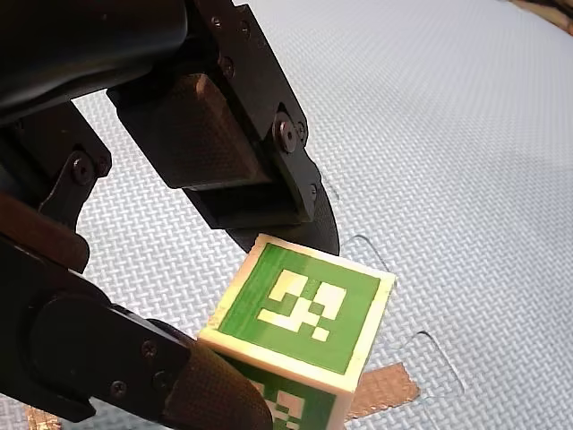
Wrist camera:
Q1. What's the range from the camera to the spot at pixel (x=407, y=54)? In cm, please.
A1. Relative to the camera, the spot at pixel (x=407, y=54) sits at a depth of 42.0 cm.

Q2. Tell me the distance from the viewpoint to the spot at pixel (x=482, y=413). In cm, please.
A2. The estimated depth of the spot at pixel (x=482, y=413) from the camera is 20.2 cm.

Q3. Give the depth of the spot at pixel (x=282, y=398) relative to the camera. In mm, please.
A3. The spot at pixel (x=282, y=398) lies at roughly 121 mm from the camera.

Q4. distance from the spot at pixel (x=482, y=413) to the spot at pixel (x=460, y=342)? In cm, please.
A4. Measured point to point, the spot at pixel (x=482, y=413) and the spot at pixel (x=460, y=342) are 3.4 cm apart.

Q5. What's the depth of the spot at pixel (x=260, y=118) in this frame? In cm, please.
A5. Seen from the camera, the spot at pixel (x=260, y=118) lies at a depth of 11.4 cm.

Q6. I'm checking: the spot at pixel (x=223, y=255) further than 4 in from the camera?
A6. yes

